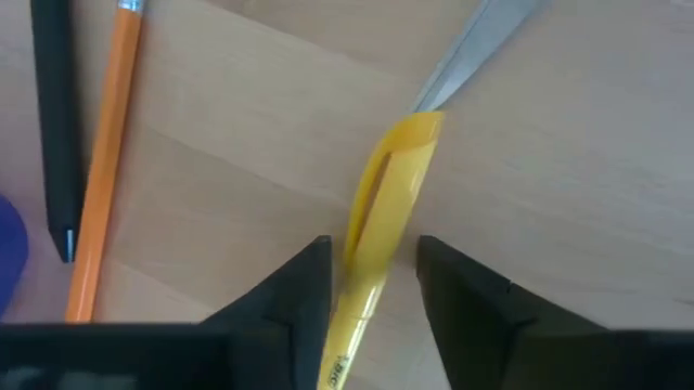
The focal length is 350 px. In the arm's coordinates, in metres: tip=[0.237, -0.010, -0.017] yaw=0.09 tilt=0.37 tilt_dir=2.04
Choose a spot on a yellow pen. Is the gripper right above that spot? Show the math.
Yellow pen: pixel (378, 217)
Spot straight below the gripper: (380, 252)
Offset right in the image ≈ -0.001 m
Offset up in the image ≈ 0.012 m
Image right, in the arm's axes = (cos(yaw), sin(yaw)) = (cos(0.09), sin(0.09)) = (0.996, 0.090)
Image up, in the arm's axes = (-sin(yaw), cos(yaw)) = (-0.090, 0.996)
Move = offset right · image right + offset up · image up = -0.001 · (0.996, 0.090) + 0.012 · (-0.090, 0.996) = (-0.002, 0.012) m
New position = tip + move = (0.237, -0.010) + (-0.002, 0.012) = (0.235, 0.002) m
Length of the move = √((-0.002)² + 0.012²) = 0.012 m
Lined up (within 0.02 m)? 0.012 < 0.02, so yes
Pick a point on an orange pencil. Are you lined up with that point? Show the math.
Orange pencil: pixel (103, 163)
Spot straight below the gripper: (380, 252)
Offset right in the image ≈ -0.091 m
Offset up in the image ≈ 0.027 m
Image right, in the arm's axes = (cos(yaw), sin(yaw)) = (cos(0.09), sin(0.09)) = (0.996, 0.090)
Image up, in the arm's axes = (-sin(yaw), cos(yaw)) = (-0.090, 0.996)
Move = offset right · image right + offset up · image up = -0.091 · (0.996, 0.090) + 0.027 · (-0.090, 0.996) = (-0.093, 0.019) m
New position = tip + move = (0.237, -0.010) + (-0.093, 0.019) = (0.144, 0.009) m
Length of the move = √((-0.093)² + 0.019²) = 0.095 m
Lined up (within 0.02 m)? 0.095 ≥ 0.02, so no
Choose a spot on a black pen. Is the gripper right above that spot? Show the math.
Black pen: pixel (54, 119)
Spot straight below the gripper: (380, 252)
Offset right in the image ≈ -0.107 m
Offset up in the image ≈ 0.042 m
Image right, in the arm's axes = (cos(yaw), sin(yaw)) = (cos(0.09), sin(0.09)) = (0.996, 0.090)
Image up, in the arm's axes = (-sin(yaw), cos(yaw)) = (-0.090, 0.996)
Move = offset right · image right + offset up · image up = -0.107 · (0.996, 0.090) + 0.042 · (-0.090, 0.996) = (-0.110, 0.032) m
New position = tip + move = (0.237, -0.010) + (-0.110, 0.032) = (0.127, 0.022) m
Length of the move = √((-0.110)² + 0.032²) = 0.115 m
Lined up (within 0.02 m)? 0.115 ≥ 0.02, so no
